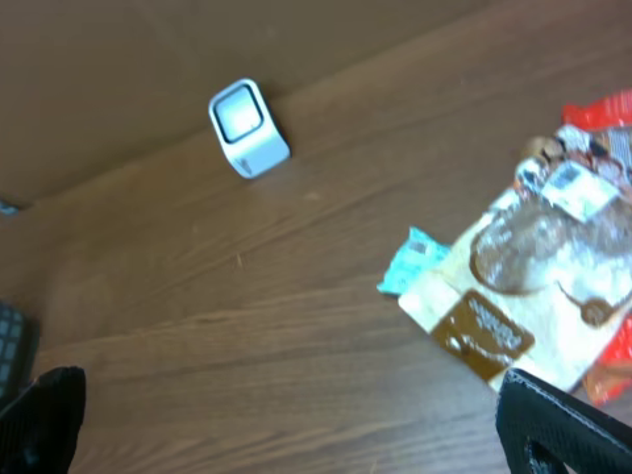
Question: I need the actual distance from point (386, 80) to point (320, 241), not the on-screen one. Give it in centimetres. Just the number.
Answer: 27.6

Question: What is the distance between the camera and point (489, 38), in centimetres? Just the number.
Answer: 60.8

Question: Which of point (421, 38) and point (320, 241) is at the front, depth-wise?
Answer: point (320, 241)

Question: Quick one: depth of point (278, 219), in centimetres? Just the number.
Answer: 62.6

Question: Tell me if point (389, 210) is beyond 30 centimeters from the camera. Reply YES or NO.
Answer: YES

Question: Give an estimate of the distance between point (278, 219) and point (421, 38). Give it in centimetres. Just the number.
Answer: 35.6

